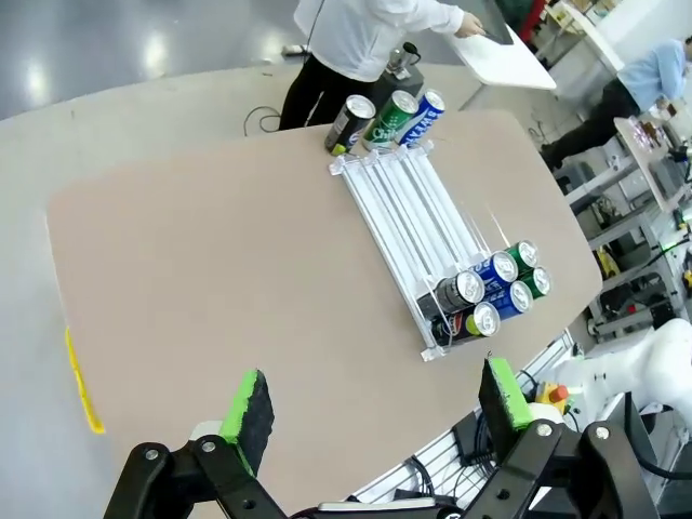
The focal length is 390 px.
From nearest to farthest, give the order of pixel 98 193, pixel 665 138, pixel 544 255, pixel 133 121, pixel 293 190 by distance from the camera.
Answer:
pixel 98 193
pixel 293 190
pixel 544 255
pixel 133 121
pixel 665 138

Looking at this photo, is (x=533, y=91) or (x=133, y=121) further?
(x=533, y=91)

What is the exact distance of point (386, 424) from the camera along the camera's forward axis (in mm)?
568

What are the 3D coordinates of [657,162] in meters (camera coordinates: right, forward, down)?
(1.823, 1.709, -0.593)

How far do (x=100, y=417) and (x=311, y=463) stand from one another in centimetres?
29.8

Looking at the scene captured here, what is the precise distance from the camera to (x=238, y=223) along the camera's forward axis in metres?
0.581

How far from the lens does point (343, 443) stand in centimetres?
53.1

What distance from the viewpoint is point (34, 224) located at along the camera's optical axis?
116.7cm

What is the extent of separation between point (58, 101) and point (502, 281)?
1.965 metres

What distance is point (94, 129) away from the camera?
55.72 inches

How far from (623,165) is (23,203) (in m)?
2.877

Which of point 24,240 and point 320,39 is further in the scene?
point 24,240

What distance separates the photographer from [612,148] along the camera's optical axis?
280.4 cm

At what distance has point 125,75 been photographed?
1583 mm

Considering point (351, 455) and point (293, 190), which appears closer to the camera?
point (351, 455)

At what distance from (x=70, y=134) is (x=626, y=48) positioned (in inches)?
164.55

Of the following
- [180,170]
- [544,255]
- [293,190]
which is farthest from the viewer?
[544,255]

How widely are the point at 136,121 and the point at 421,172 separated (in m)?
1.406

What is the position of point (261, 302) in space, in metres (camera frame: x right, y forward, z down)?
(-0.122, 0.555, 0.055)

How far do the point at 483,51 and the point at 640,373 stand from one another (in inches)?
44.55

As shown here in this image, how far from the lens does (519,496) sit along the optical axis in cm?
7.1

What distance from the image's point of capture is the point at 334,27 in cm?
91.4

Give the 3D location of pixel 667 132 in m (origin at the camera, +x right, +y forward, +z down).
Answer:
(2.587, 2.242, -1.059)
